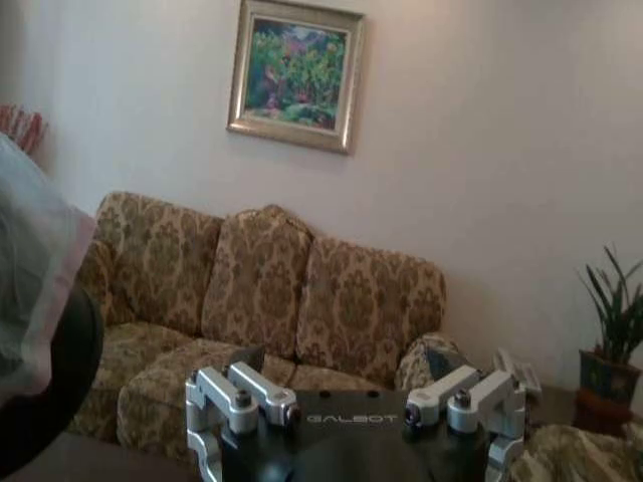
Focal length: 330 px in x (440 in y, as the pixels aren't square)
- Check whether the distance from the camera to point 180,147 exceeds 0.85 metres.
- yep
- Along the viewing direction, how far away is point 81,158? Reply in plain English.
- I'd say 2.20 metres.
- Can you measure point 26,228 to point 277,97? Reply in plain English.
- About 1.89 metres apart.
- Given point 26,228 and point 316,229, return the one farther from the camera. Reply in plain English.
- I'd go with point 316,229.
- Give the depth of point 607,379 relative to the camera. Reply in plain English.
- Point 607,379 sits about 1.65 metres away.
- Work out how far point 316,229 is from point 81,158. Reply in plain English.
- Just about 1.64 metres.
